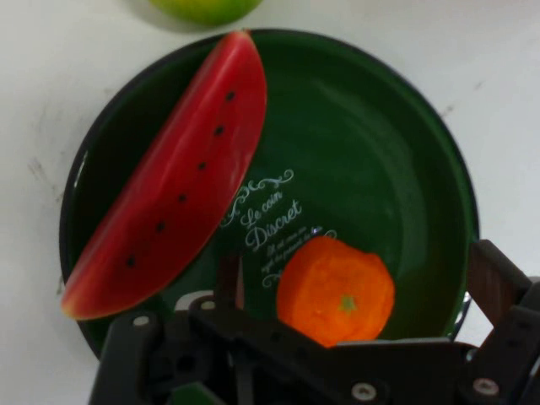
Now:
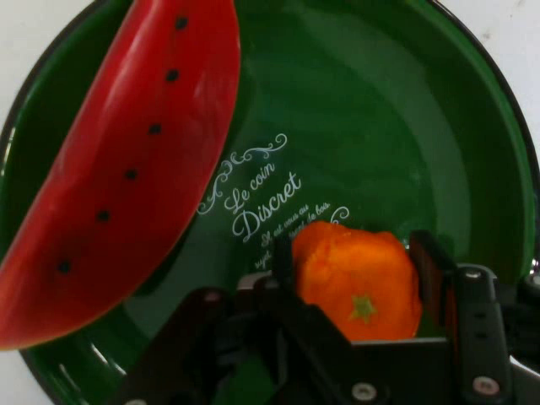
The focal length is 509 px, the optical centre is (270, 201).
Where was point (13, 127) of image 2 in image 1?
[92, 157]
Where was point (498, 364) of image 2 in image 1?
on the gripper
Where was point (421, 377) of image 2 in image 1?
on the gripper
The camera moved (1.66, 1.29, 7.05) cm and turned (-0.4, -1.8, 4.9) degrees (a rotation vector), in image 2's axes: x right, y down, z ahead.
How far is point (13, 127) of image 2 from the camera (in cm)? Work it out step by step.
In image 1: (92, 157)
Lens distortion: small
Without the rotation = (92, 157) rotated by (0.4, 1.8, -4.9) degrees = (106, 168)
Disparity in x = 106 − 13 = 93 px
Pixels from centre = 106 − 270 = -164 px
Depth = (focal length × move right − pixels from centre × move ahead) ÷ disparity = (509 × 1.66 − (-164) × 7.05) ÷ 93 = (844.94 − (-1156.2)) ÷ 93 = 2001.14 ÷ 93 = 21.5 cm
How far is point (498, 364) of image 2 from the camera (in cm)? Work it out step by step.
In image 1: it moves with the camera, so can't triangulate
Estimated depth ≈ 10.0 cm
